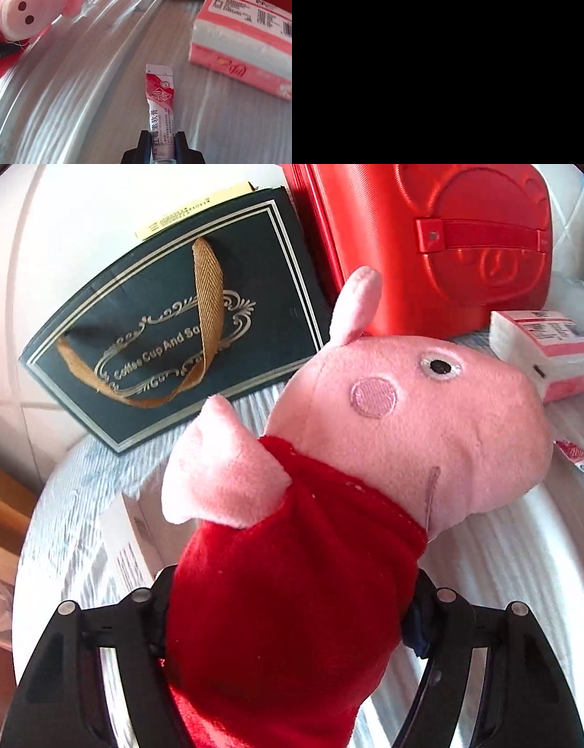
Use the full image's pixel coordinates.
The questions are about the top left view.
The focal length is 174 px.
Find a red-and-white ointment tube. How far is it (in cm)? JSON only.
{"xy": [162, 113], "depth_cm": 13.4}
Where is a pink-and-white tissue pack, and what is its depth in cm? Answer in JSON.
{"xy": [253, 46], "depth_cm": 13.3}
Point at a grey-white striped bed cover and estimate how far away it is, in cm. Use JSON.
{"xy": [60, 113], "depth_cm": 15.9}
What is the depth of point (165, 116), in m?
0.133
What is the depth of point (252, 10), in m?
0.146
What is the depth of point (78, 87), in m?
0.172
